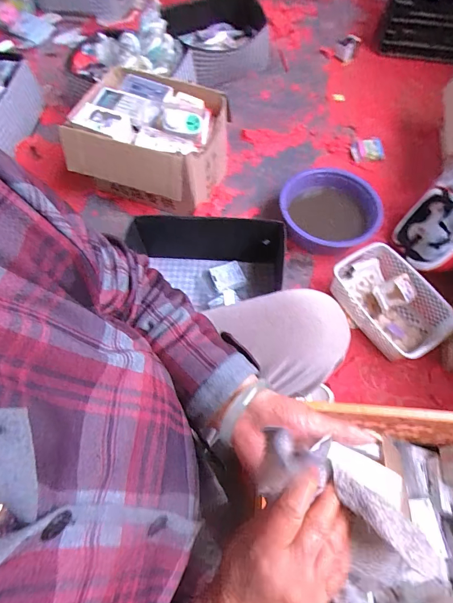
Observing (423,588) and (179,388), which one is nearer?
(179,388)

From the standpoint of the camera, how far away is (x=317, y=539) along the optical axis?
25.5 cm

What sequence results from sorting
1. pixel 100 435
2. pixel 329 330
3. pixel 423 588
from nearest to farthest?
pixel 100 435, pixel 329 330, pixel 423 588

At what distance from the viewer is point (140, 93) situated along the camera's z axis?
41.22 inches

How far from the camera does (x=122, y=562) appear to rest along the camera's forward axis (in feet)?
0.723

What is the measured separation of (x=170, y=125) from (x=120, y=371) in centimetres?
88.4

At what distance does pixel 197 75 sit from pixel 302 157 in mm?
654

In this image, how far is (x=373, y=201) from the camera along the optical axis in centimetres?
106.5

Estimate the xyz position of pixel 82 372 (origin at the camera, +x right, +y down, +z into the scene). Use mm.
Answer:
(-101, 49, 235)

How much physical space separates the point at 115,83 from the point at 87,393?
1.217 m

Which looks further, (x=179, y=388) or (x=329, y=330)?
(x=329, y=330)

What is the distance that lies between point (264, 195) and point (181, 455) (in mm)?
1028

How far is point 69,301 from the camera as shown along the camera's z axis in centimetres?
23.3

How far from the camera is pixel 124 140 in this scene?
0.931 meters

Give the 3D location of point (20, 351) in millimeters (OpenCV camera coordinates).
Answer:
(-124, 30, 203)

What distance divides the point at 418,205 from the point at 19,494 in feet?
3.664

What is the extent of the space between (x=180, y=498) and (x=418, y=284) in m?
0.855

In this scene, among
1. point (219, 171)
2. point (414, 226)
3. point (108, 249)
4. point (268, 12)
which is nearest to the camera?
point (108, 249)

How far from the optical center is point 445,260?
2.883 feet

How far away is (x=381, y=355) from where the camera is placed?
2.944 feet

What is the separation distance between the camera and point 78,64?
136.3 cm

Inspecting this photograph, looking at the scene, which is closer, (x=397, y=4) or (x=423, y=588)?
(x=423, y=588)

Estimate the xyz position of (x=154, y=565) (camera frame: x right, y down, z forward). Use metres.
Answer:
(-0.055, 0.204, 0.260)
